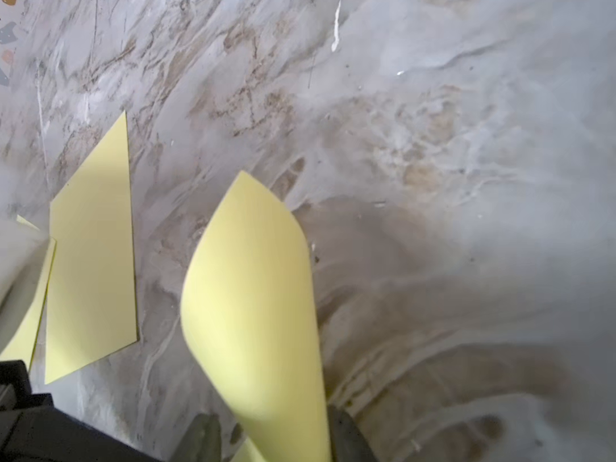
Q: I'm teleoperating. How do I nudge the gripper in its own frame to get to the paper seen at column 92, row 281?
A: left: 12.4 cm, down: 6.6 cm and forward: 14.9 cm
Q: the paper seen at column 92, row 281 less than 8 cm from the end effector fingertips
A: no
